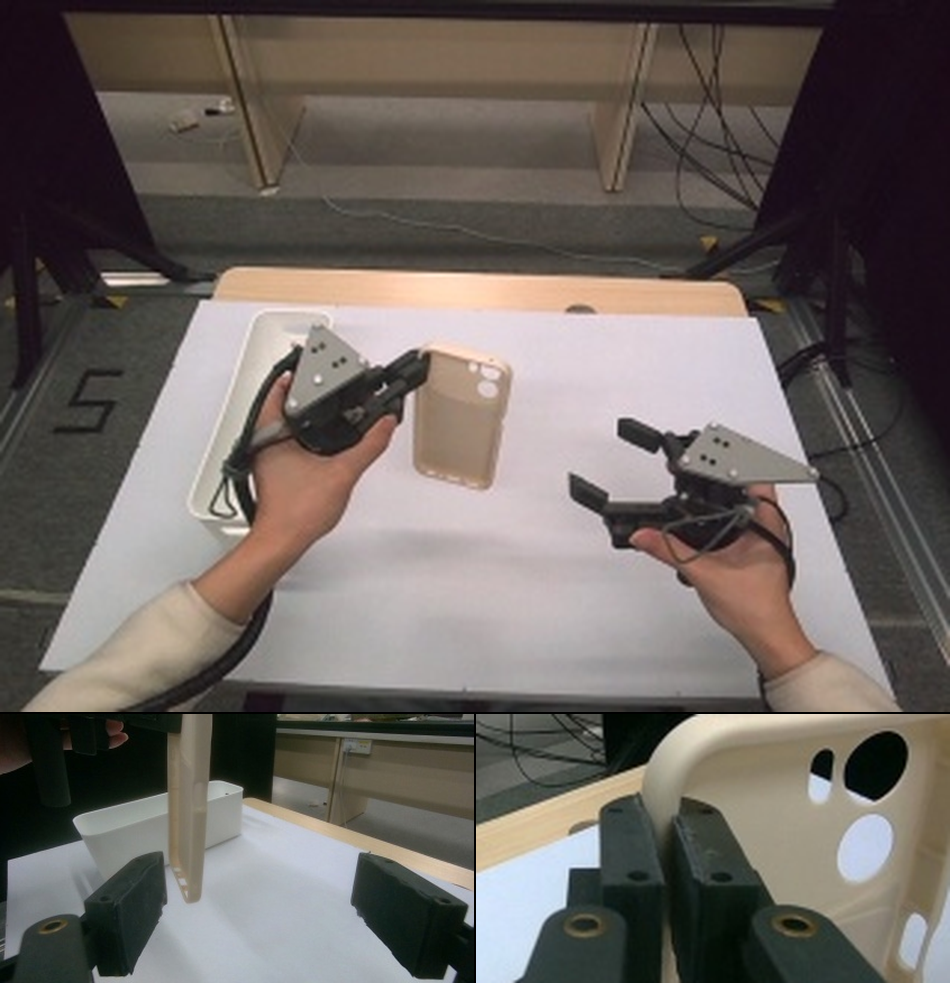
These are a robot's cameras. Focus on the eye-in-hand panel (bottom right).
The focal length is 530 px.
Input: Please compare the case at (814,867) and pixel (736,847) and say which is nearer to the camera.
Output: Pixel (736,847).
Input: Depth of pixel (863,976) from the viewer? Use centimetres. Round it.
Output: ~7 cm.
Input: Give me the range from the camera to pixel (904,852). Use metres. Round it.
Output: ~0.21 m.
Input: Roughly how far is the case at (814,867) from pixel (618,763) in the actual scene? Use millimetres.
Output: ~1394 mm.
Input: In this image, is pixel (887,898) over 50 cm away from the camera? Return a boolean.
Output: False
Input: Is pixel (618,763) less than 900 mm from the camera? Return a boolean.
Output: False
